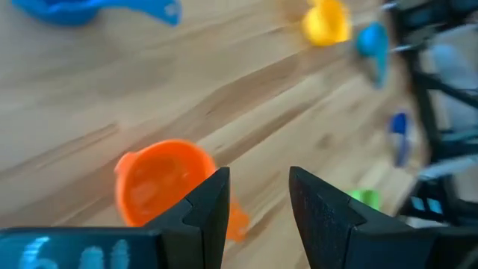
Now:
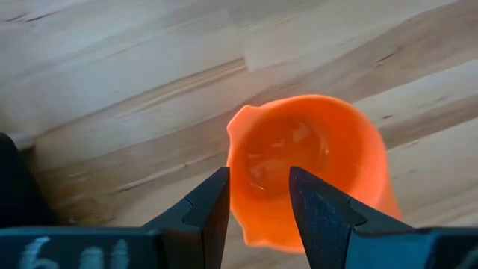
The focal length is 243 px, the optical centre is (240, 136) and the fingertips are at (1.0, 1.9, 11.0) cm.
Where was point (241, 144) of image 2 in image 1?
[126, 181]
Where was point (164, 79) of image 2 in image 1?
[51, 145]
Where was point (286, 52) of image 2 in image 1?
[146, 115]
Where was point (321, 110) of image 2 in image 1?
[175, 149]
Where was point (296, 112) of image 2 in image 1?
[160, 153]
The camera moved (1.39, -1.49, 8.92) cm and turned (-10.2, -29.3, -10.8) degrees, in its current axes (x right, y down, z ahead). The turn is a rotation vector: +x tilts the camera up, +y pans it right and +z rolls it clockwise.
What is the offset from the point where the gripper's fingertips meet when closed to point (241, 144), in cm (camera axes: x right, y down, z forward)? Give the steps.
Same point in image 1: (126, 181)
Lens distortion: small
With the camera's turn undone = (126, 181) rotated by (10.2, 29.3, 10.8) degrees = (256, 126)
Disparity in y = 126 - 144 = -18 px
Pixels from centre = 126 - 136 = -10 px
Depth = (focal length * move down - pixels from centre * move ahead) / disparity = (243 * (-1.49) - (-10) * 8.92) / (-18) = (-362.07 - (-89.2)) / (-18) = -272.87 / (-18) = 15.2 cm
Right of the camera = (x - centre x) * depth / focal length = (241 - 240) * 15.2 / 243 = 0.1 cm
Down from the camera = (y - centre y) * depth / focal length = (144 - 136) * 15.2 / 243 = 0.5 cm
Offset = (right, down, depth) - fingertips = (0.1, 0.5, 15.2) - (1.0, 1.9, 11.0) = (-0.9, -1.4, 4.2) cm
Between the fingers? no
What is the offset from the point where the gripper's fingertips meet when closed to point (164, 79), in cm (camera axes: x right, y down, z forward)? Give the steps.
Same point in image 1: (51, 145)
Lens distortion: small
With the camera's turn undone = (51, 145) rotated by (10.2, 29.3, 10.8) degrees = (206, 85)
Disparity in x = 206 - 164 = 42 px
Pixels from centre = 206 - 240 = -34 px
Depth = (focal length * move right - pixels from centre * move ahead) / disparity = (243 * 1.39 - (-34) * 8.92) / 42 = (337.77 - (-303.28)) / 42 = 641.05 / 42 = 15.3 cm
Right of the camera = (x - centre x) * depth / focal length = (164 - 240) * 15.3 / 243 = -4.8 cm
Down from the camera = (y - centre y) * depth / focal length = (79 - 136) * 15.3 / 243 = -3.6 cm
Offset = (right, down, depth) - fingertips = (-4.8, -3.6, 15.3) - (1.0, 1.9, 11.0) = (-5.8, -5.5, 4.3) cm
Between the fingers? no
